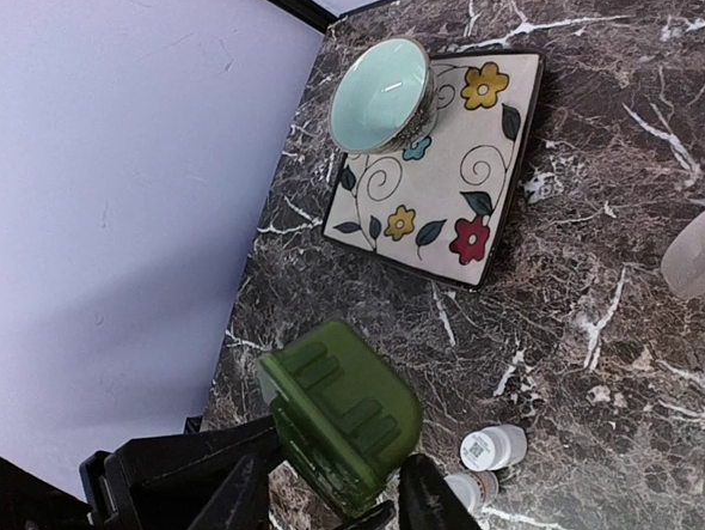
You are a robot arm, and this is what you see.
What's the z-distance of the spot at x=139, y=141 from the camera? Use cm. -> 49.5 cm
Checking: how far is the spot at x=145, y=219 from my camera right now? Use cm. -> 52.3 cm
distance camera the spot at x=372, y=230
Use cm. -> 39.4 cm
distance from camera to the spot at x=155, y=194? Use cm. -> 52.6 cm
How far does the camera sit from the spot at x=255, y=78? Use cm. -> 58.0 cm
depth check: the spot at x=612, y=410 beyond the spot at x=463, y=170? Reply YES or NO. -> NO
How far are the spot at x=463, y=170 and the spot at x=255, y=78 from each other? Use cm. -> 40.5 cm
